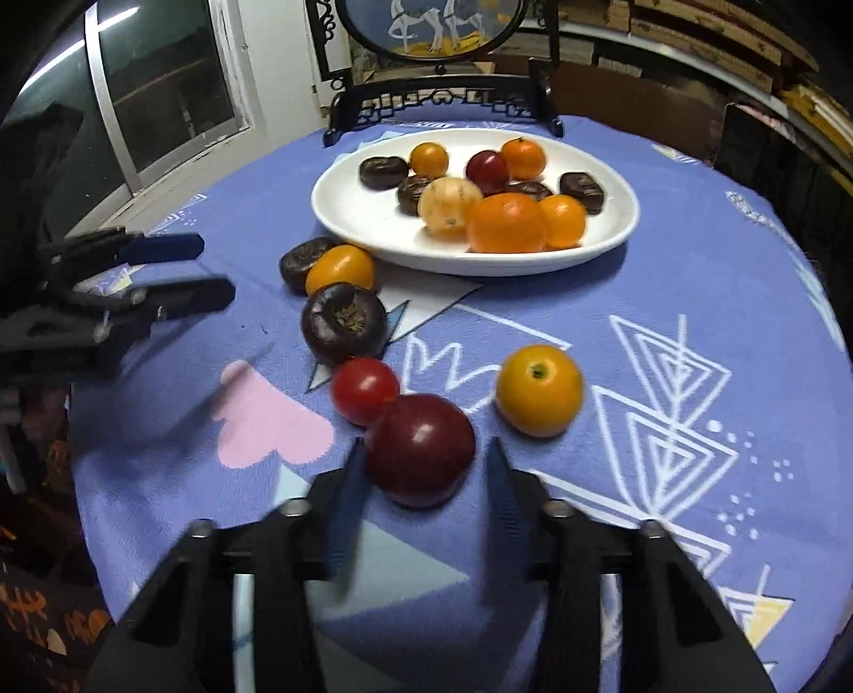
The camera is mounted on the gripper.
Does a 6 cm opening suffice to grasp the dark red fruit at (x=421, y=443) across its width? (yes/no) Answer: yes
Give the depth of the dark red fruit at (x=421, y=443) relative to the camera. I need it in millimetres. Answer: 100 mm
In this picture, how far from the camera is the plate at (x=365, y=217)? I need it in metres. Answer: 0.23 m
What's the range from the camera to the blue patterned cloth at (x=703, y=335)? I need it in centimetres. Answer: 15 cm
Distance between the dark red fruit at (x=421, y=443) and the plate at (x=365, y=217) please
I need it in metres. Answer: 0.20 m
